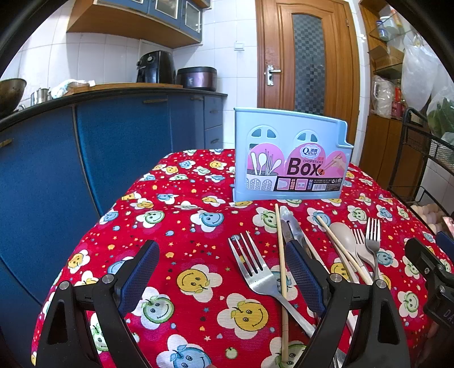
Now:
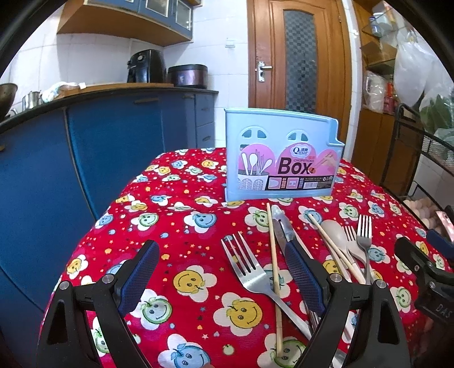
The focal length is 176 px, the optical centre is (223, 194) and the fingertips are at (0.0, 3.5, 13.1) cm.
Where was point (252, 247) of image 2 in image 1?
[259, 247]
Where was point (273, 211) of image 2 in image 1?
[281, 212]
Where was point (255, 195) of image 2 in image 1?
[263, 195]
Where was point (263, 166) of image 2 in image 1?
[272, 167]
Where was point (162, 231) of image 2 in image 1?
[167, 228]
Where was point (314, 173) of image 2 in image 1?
[323, 174]
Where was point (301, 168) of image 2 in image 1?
[310, 170]
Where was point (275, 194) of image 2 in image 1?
[284, 195]
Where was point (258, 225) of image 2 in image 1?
[266, 226]
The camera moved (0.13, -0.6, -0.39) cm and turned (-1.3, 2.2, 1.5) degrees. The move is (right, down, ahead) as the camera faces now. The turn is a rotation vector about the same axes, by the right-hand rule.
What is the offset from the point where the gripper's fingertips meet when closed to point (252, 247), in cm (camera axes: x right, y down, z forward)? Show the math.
Same point in image 1: (259, 247)
Lens distortion: small
Corrected for the turn = (259, 247) rotated by (1.3, -2.2, -1.5) degrees = (253, 241)
Parallax in y = 241 - 247 = -6 px, too small to triangulate
Depth by eye ≈ 18.6 cm
Right of the camera ≈ 3.2 cm
Down from the camera ≈ 5.9 cm
Offset = (right, down, depth) - fingertips = (3.2, 5.9, 18.6) - (0.0, 3.5, 13.1) = (3.2, 2.4, 5.5) cm
Between the fingers? no
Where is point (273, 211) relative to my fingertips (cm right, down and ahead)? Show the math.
Same point in image 1: (281, 212)
Lens distortion: small
Corrected for the turn = (281, 212) rotated by (1.3, -2.2, -1.5) degrees = (274, 206)
Parallax in y = 206 - 211 = -5 px, too small to triangulate
Depth by eye ≈ 22.5 cm
Right of the camera ≈ 6.5 cm
Down from the camera ≈ 2.3 cm
Offset = (right, down, depth) - fingertips = (6.5, 2.3, 22.5) - (0.0, 3.5, 13.1) = (6.5, -1.2, 9.4) cm
Between the fingers? no
